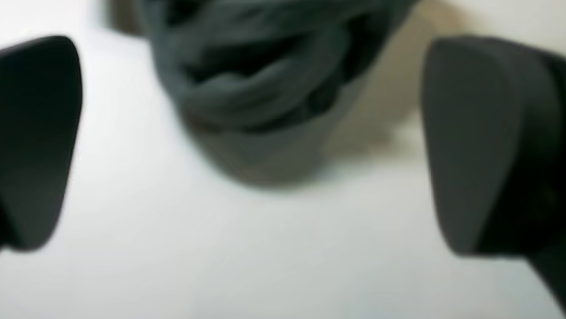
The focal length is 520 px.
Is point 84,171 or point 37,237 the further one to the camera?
point 84,171

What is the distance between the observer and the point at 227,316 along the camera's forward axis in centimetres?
19.8

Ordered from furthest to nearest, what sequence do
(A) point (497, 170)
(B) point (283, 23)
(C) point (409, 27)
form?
(C) point (409, 27) > (B) point (283, 23) > (A) point (497, 170)

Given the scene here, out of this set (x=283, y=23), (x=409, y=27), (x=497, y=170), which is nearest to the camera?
(x=497, y=170)

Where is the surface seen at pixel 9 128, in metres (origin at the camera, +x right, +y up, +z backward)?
(-0.041, 0.005, -0.076)

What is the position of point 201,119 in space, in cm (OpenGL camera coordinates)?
(-3.5, 1.7, -22.0)

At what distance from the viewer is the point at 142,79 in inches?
8.76

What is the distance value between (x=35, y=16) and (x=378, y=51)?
154 mm

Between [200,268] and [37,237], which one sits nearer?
[37,237]

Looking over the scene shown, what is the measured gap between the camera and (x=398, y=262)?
21.2cm

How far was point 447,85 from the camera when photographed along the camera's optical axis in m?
0.09

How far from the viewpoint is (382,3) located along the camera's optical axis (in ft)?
0.58

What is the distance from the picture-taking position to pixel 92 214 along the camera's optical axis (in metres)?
0.20

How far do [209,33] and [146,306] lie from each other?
103mm

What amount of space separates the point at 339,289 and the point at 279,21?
0.343 ft

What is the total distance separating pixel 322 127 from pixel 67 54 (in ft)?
0.48

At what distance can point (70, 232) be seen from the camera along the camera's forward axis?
0.20 m

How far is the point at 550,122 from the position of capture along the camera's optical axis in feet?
0.22

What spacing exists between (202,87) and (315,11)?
0.05 metres

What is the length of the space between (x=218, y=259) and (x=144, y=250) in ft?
0.09

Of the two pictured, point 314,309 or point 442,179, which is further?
point 314,309

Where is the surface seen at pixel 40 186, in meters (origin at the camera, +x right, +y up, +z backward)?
(-0.041, -0.004, -0.086)

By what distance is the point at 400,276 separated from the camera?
0.21 m
